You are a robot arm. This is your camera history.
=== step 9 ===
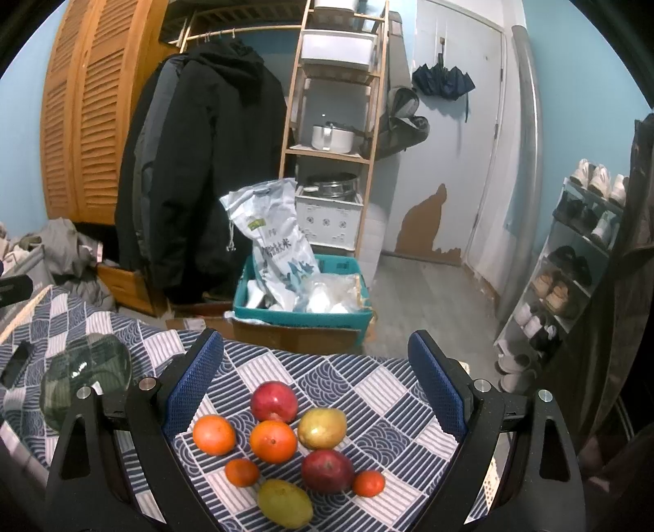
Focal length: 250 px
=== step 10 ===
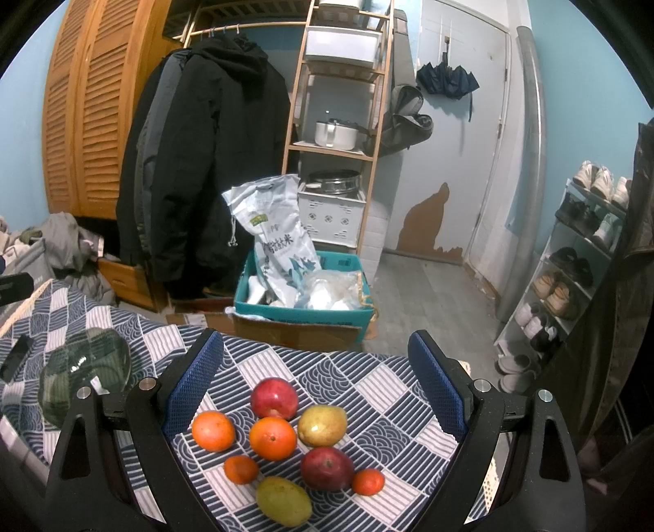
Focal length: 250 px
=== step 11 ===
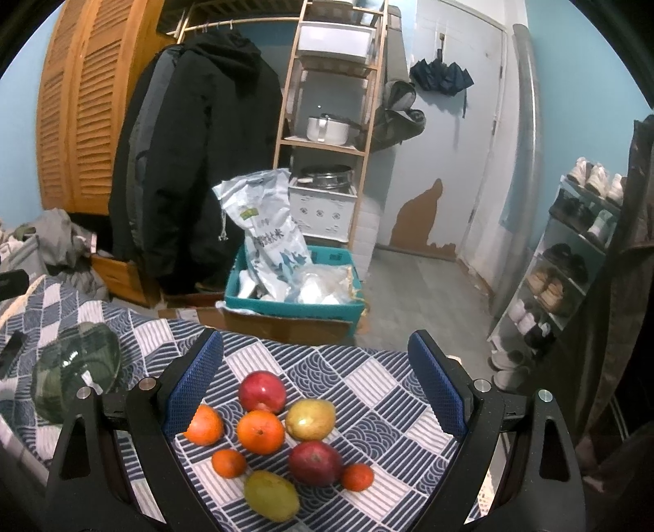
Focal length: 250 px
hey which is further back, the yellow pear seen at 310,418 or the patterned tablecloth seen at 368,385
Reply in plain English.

Farther: the patterned tablecloth

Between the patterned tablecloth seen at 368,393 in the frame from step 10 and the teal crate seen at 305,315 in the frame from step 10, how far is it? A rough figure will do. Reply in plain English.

Around 26 cm.

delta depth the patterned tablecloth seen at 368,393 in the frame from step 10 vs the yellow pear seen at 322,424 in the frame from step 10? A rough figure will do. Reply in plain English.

10 cm more distance.

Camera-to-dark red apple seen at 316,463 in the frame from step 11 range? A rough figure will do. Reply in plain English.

Depth: 24 cm.

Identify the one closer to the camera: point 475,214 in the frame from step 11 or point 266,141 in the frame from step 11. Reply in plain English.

The closer one is point 266,141 in the frame from step 11.

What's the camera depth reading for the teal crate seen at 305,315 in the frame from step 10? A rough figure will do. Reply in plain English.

60 cm from the camera.

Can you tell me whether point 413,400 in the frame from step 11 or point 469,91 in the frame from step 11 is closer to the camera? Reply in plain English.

That's point 413,400 in the frame from step 11.

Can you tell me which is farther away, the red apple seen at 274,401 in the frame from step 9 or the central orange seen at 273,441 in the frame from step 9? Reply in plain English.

My answer is the red apple.

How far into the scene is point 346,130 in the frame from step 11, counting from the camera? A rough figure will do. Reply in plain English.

Close to 77 cm.

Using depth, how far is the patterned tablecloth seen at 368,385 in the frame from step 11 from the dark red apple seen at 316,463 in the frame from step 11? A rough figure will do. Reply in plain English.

About 19 cm apart.

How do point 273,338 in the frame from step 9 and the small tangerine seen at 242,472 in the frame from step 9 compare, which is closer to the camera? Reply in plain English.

It's the small tangerine seen at 242,472 in the frame from step 9.

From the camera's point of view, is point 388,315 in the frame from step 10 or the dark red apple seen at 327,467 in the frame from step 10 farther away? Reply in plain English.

Point 388,315 in the frame from step 10 is further away.

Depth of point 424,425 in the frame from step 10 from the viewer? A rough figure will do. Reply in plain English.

34 cm.

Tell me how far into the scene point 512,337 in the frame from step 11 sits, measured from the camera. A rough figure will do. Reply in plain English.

It's about 89 cm away.

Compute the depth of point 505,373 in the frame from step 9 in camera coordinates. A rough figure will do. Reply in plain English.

Close to 84 cm.

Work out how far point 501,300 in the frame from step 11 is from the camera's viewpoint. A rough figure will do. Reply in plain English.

Somewhere near 116 cm.

